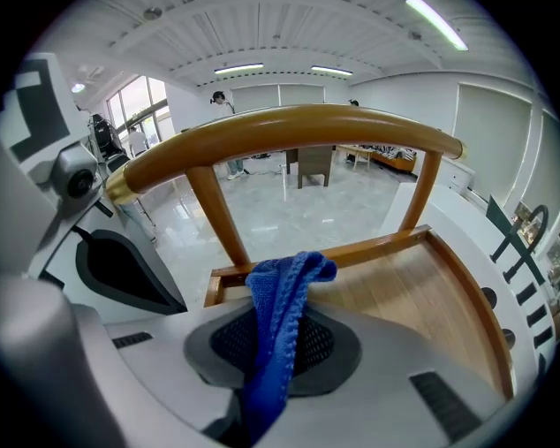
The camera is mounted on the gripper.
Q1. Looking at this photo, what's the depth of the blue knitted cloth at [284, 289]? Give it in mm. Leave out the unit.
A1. 77

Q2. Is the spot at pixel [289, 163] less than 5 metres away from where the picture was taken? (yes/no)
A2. Yes

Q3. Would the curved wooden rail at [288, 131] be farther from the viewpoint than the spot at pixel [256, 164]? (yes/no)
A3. No

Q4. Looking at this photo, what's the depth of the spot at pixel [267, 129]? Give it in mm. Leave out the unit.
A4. 72

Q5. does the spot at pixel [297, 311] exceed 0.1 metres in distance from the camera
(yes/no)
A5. No

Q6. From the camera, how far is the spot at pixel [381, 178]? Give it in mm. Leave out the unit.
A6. 2161

